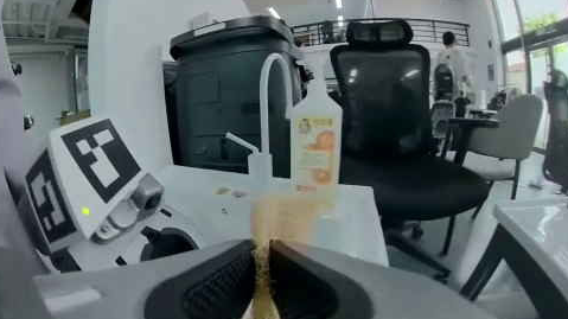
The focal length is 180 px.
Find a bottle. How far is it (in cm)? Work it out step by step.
Location: (318, 117)
Endpoints: (290, 129), (340, 130)
Apparent span = √((340 − 290)² + (130 − 129)²) = 50 px
Real span ≈ 9.4 cm
Depth = focal length × real span ÷ apparent span = 180 × 9.4 ÷ 50 = 33.8 cm
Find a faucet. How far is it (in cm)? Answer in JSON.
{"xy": [260, 161], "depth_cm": 40.0}
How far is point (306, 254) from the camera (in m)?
0.084
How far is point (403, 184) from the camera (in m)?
0.481
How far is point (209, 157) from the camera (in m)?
0.739
